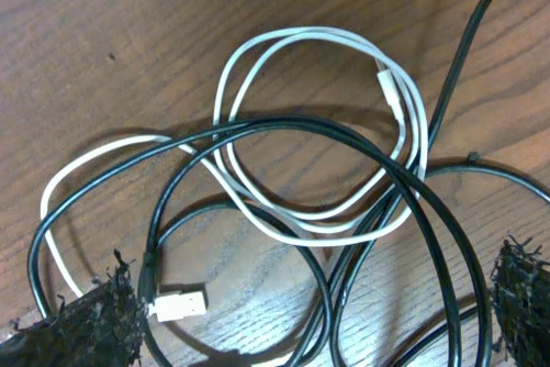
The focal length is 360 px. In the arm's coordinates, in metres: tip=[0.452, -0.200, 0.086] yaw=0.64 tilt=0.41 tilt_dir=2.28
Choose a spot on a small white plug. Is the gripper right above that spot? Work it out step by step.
Small white plug: at (177, 304)
Spot straight below the gripper: (310, 230)
Error right in the image ≈ -0.072 m
Error up in the image ≈ -0.042 m
Image right, in the arm's axes = (cos(yaw), sin(yaw)) = (cos(0.64), sin(0.64)) = (0.802, 0.597)
Image up, in the arm's axes = (-sin(yaw), cos(yaw)) = (-0.597, 0.802)
Move = error right × image right + error up × image up = -0.072 × (0.802, 0.597) + (-0.042) × (-0.597, 0.802) = (-0.033, -0.077) m
Goal = tip + move = (0.452, -0.200) + (-0.033, -0.077) = (0.419, -0.277) m
Distance to move = √((-0.033)² + (-0.077)²) = 0.084 m
Lined up (within 0.02 m)? 0.084 ≥ 0.02, so no
